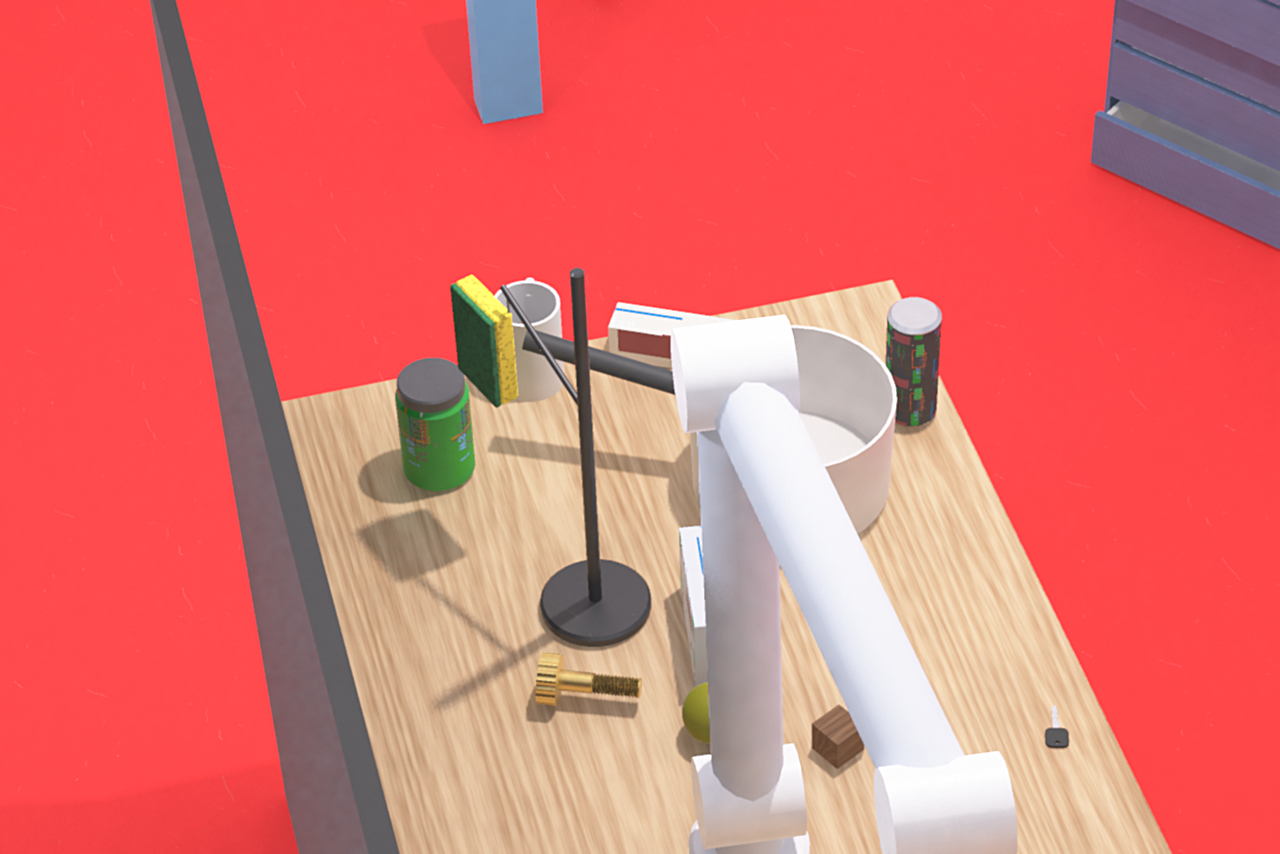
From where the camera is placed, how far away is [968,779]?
7.207 ft

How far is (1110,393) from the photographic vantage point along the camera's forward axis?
4048 mm

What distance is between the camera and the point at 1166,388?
4.052 meters

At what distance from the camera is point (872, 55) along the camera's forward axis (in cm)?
456.9

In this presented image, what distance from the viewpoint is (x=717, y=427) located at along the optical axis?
236.6 cm

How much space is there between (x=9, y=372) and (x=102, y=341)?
130 mm

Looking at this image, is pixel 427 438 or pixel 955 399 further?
pixel 955 399

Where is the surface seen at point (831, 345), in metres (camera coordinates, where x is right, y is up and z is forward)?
(0.188, 0.080, 3.066)

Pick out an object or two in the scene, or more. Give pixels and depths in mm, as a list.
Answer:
- sponge (484, 341): 2850 mm
- jar (434, 424): 3006 mm

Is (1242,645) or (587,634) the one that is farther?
(1242,645)

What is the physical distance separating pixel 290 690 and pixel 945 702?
0.598m

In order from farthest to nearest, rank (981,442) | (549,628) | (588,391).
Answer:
(981,442), (549,628), (588,391)

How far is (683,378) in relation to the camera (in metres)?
2.351

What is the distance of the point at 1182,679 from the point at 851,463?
917 mm

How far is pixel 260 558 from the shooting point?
113.84 inches

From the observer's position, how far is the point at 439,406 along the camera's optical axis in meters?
2.995

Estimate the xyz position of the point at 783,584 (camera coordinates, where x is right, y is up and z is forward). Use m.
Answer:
(0.137, -0.150, 2.975)

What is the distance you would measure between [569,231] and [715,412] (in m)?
1.971
